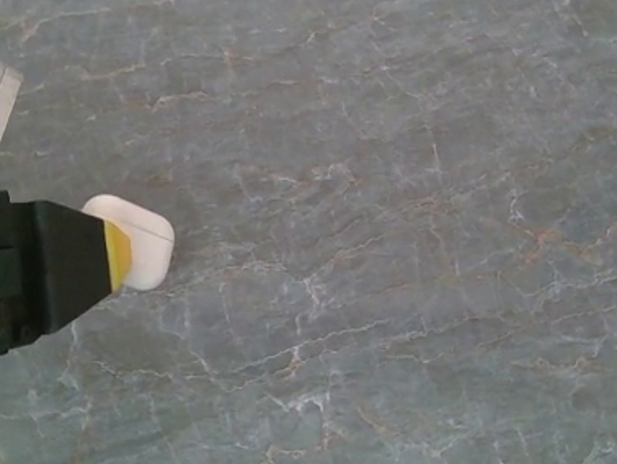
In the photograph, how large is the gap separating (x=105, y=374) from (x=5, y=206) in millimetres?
148

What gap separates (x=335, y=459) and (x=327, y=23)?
0.327 metres

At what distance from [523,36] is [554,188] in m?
0.139

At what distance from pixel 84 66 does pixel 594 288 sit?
399mm

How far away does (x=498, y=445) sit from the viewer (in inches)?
13.84

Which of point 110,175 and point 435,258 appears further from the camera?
point 110,175

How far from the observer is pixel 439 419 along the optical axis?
359 mm

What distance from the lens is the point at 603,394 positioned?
0.362m

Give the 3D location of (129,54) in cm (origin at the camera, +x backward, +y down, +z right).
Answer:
(-49.4, -13.9, -14.0)

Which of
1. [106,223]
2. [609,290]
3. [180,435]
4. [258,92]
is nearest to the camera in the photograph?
[106,223]

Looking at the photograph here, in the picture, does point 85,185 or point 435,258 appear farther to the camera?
point 85,185

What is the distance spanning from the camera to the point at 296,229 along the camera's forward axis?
41.7 centimetres

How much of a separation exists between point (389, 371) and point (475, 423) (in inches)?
2.17

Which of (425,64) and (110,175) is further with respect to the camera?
(425,64)

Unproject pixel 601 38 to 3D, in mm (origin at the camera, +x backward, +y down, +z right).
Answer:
(-486, -150, 227)

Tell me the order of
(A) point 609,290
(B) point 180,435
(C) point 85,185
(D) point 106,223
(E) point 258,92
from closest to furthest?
1. (D) point 106,223
2. (B) point 180,435
3. (A) point 609,290
4. (C) point 85,185
5. (E) point 258,92

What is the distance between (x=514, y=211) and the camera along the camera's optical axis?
418 millimetres

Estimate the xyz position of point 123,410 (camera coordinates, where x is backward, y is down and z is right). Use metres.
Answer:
(-0.367, 0.102, -0.106)

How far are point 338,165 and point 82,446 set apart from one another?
23.6 cm

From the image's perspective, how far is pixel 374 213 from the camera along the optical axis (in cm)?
42.1

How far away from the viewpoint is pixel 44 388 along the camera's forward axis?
37.5 cm

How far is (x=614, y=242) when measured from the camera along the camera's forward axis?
40.5cm

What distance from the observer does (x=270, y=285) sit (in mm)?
400
